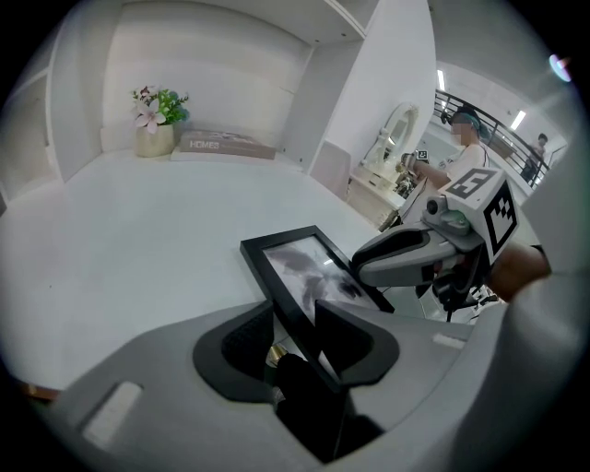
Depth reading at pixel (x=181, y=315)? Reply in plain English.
The camera is separated from pixel (x=181, y=315) by 8.2 centimetres.

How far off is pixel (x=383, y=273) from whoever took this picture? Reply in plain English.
The camera is separated from pixel (x=383, y=273) by 12.2 centimetres.

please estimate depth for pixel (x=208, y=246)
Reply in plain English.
Pixel (x=208, y=246) is at a depth of 13.8 centimetres.

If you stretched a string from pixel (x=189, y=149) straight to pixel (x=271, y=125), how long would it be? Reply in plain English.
The segment joining pixel (x=189, y=149) and pixel (x=271, y=125) has a length of 37.2 centimetres.

